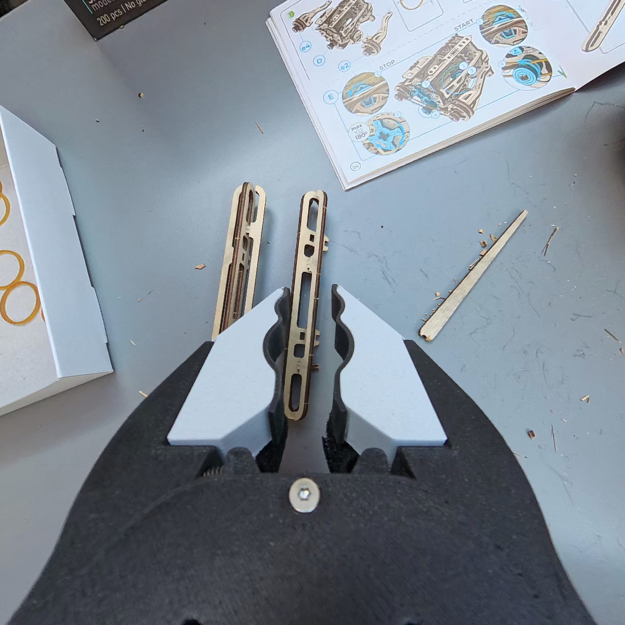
how far point (6, 219) from point (126, 103)
In mm, please.
114 mm

how far point (592, 27) from point (419, 421)
In mm, please.
259 mm

how far point (498, 306) from point (319, 387)
In mm, please.
112 mm

Is point (419, 421) set back farther from the camera than point (319, 387)? Answer yes or no.
No

